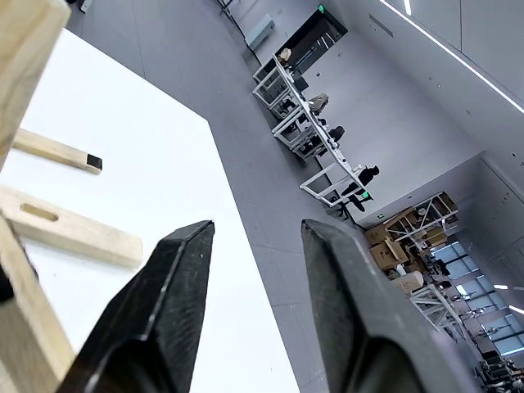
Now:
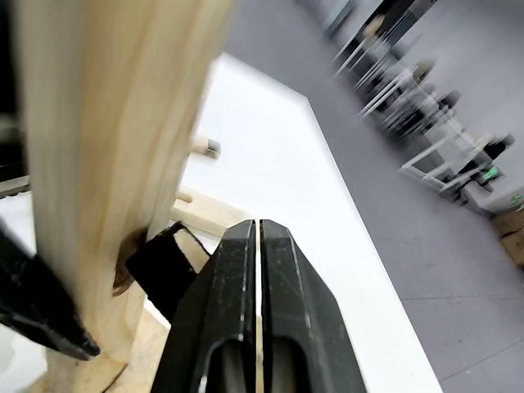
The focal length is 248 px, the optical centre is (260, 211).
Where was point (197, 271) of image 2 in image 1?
moved
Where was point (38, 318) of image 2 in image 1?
on the gripper
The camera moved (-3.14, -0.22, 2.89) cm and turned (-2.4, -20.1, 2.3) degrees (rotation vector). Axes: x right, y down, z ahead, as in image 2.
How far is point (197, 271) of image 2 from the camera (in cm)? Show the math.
Match in image 1: it moved, so can't triangulate
Depth: about 8.3 cm
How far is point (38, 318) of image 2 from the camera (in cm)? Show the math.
Match in image 1: it moves with the camera, so can't triangulate
Depth: about 6.7 cm
